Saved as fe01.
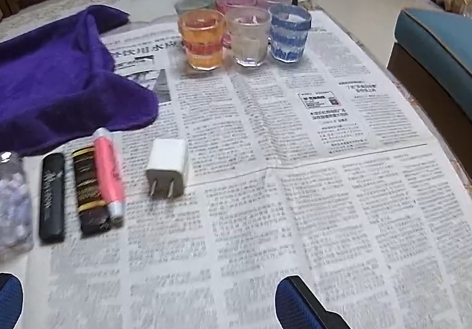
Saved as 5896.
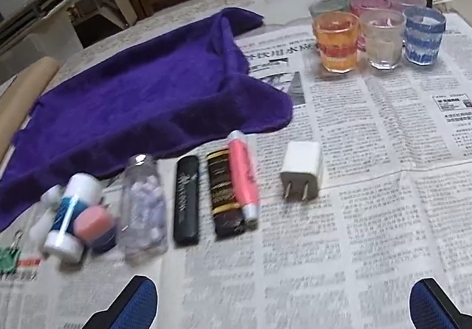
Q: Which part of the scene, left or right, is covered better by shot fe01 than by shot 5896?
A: right
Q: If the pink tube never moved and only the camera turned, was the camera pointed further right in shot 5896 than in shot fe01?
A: no
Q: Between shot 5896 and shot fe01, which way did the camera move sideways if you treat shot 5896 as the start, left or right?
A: right
